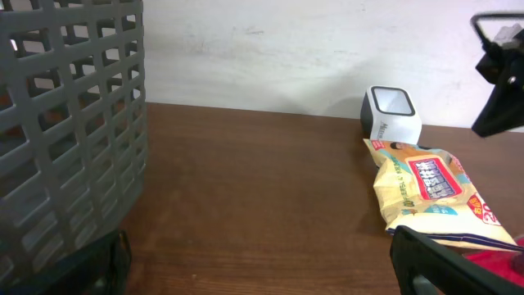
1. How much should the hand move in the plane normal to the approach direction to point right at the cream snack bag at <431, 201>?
19.8cm right and 12.0cm down
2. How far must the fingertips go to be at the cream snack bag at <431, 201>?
Approximately 29.2cm
